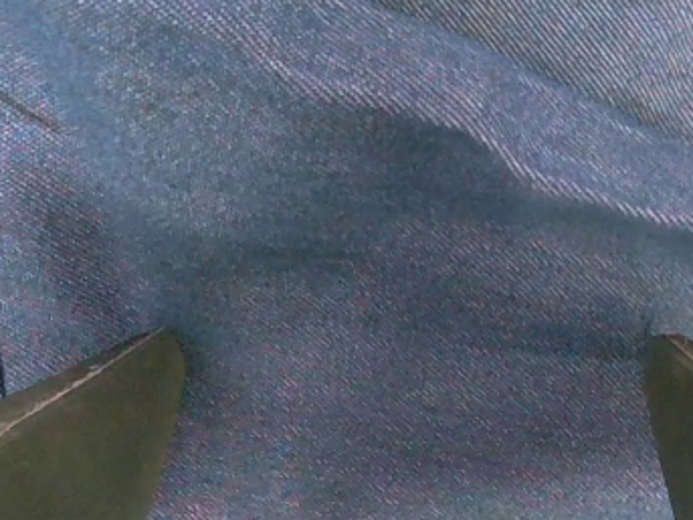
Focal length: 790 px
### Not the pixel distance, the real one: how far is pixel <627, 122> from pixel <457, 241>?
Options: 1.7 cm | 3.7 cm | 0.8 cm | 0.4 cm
3.7 cm

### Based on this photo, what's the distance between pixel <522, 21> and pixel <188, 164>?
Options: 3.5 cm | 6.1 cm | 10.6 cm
6.1 cm

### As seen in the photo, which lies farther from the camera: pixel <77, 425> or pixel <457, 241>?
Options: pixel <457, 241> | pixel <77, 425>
pixel <457, 241>

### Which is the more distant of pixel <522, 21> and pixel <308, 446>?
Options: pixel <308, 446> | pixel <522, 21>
pixel <308, 446>

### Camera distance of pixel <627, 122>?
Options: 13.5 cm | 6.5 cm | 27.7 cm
13.5 cm

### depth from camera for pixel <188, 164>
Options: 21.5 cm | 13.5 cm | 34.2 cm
13.5 cm

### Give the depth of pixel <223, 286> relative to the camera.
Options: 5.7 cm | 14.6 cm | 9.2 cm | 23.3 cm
14.6 cm

